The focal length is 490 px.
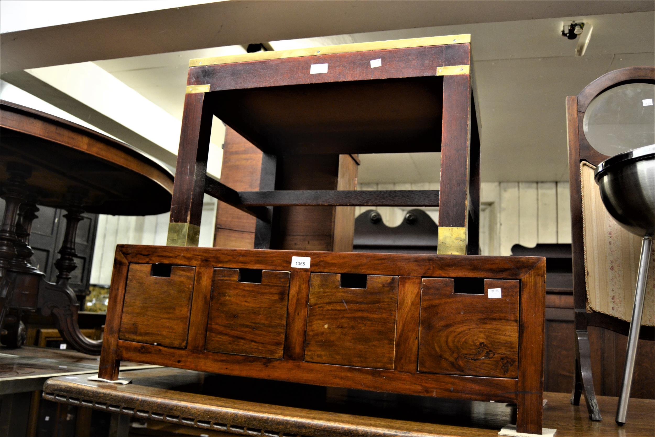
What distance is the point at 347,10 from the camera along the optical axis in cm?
225

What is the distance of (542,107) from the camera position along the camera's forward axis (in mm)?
4562

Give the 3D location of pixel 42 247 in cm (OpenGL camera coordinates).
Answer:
(-263, -27, -449)

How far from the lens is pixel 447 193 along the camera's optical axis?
102 cm

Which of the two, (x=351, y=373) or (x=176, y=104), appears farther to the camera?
(x=176, y=104)

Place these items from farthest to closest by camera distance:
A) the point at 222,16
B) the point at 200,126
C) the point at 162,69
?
the point at 162,69
the point at 222,16
the point at 200,126

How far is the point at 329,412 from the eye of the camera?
3.18ft

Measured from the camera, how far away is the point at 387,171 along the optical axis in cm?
678

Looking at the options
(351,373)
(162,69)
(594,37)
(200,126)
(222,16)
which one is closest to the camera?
(351,373)

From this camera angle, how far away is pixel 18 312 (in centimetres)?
192

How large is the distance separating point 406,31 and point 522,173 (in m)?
3.67

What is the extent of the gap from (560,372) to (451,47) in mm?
2005

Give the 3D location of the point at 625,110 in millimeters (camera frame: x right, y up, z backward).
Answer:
(872, 316, -1427)

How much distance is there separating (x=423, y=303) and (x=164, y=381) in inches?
27.8

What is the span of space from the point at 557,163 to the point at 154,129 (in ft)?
15.5

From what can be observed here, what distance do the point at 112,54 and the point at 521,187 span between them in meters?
5.73

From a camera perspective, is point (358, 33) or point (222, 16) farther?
point (358, 33)

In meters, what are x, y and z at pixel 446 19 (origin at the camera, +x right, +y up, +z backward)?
(0.55, 0.92, -2.26)

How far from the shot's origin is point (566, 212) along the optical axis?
666cm

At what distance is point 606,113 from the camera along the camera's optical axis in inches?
55.6

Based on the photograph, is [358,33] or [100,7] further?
[358,33]

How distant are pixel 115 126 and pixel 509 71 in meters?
3.45

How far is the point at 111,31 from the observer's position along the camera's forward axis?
2525 millimetres
